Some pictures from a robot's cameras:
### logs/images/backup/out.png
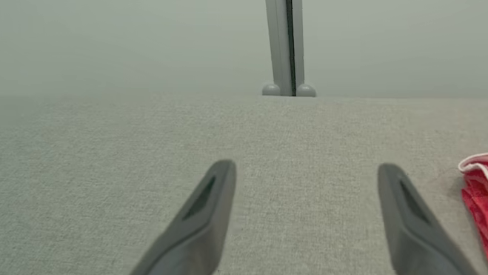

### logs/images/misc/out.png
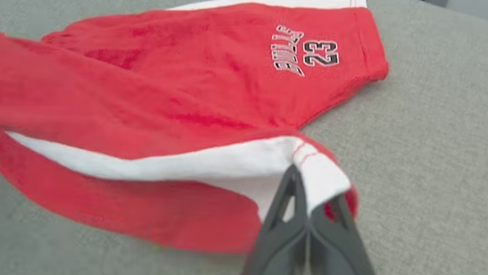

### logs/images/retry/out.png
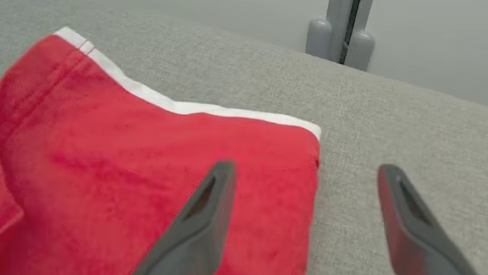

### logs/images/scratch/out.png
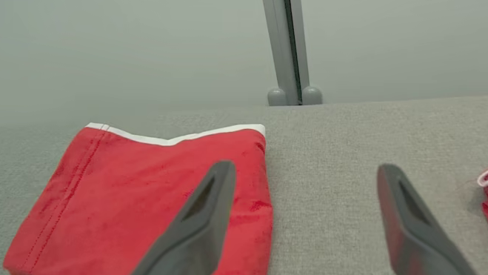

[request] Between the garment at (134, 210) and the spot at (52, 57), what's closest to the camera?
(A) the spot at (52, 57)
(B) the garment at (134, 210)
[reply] B
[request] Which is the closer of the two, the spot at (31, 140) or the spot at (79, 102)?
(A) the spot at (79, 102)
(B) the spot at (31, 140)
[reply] B
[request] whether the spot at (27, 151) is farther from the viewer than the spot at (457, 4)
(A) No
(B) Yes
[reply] A
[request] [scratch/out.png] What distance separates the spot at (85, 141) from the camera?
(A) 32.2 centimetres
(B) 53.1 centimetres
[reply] A
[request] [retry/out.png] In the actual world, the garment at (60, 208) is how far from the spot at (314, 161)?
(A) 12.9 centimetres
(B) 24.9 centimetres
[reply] A
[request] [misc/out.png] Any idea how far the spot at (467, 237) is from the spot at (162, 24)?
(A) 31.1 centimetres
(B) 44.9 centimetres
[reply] A
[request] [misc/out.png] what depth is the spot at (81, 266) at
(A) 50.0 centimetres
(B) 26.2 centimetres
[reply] B
